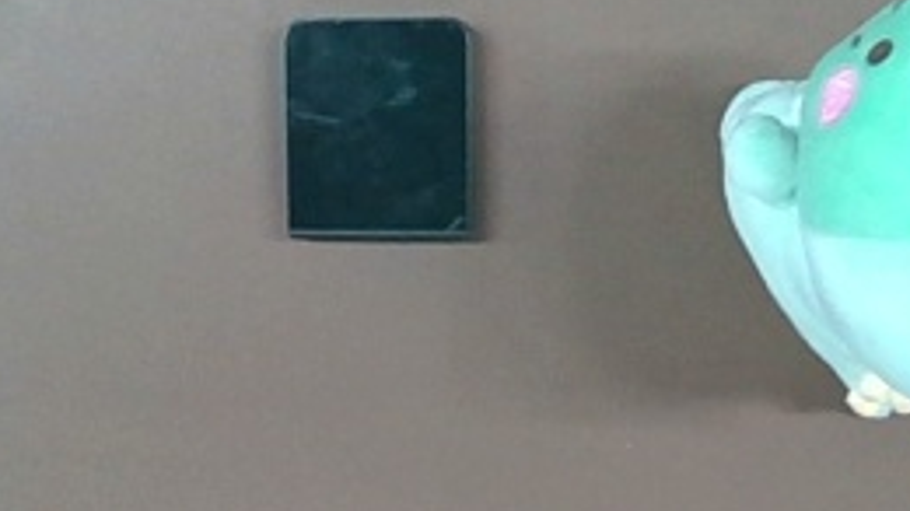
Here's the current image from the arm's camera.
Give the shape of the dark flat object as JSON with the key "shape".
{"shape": "rectangular with rounded top corners"}
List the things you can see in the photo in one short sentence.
A dark flat block-like object and part of a green and pale blue toy are on a brown surface.
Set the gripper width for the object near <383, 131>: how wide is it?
74 mm.
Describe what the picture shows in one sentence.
A dark, flat object with a scuffed face lies on a plain brown surface, with a green and pale blue toy with a pink cheek partly in view at the right edge.
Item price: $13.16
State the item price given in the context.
The price is $13.16.
